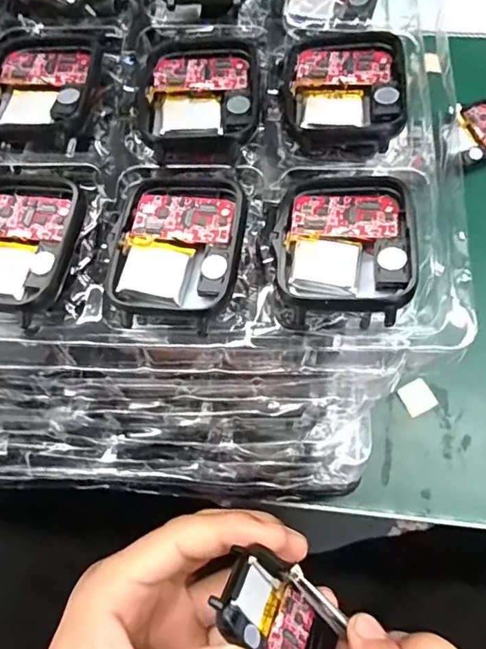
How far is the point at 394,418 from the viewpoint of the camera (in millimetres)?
269

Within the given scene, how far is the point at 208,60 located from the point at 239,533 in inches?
6.89

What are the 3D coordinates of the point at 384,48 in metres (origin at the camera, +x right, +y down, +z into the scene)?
(0.047, -0.091, 0.172)

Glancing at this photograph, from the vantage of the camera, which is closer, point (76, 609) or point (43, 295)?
point (43, 295)

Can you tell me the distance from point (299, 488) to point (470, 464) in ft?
0.299

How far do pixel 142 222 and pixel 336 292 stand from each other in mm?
61

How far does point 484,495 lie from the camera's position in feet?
0.835

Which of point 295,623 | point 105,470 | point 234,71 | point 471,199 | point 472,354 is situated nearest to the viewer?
point 234,71

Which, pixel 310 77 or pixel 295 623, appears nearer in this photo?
pixel 310 77

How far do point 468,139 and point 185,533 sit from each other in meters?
0.265

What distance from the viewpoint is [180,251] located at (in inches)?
6.07

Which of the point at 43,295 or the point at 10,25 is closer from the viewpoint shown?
the point at 43,295

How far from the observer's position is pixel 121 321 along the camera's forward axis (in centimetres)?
14.8

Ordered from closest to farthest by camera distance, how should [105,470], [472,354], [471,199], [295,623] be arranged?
[295,623], [105,470], [472,354], [471,199]

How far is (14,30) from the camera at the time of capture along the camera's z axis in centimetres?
18.2

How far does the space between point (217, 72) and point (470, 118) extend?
0.205 m

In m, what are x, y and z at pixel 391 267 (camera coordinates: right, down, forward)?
(0.040, -0.015, 0.142)

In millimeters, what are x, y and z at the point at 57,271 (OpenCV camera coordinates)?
(-53, -15, 147)

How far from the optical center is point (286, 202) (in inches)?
6.11

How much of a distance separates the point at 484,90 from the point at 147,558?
33.2cm

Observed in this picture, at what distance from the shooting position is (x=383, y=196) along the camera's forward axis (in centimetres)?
15.4

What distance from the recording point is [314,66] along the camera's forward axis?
17.2 centimetres

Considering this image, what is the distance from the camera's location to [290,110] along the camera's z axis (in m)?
0.164
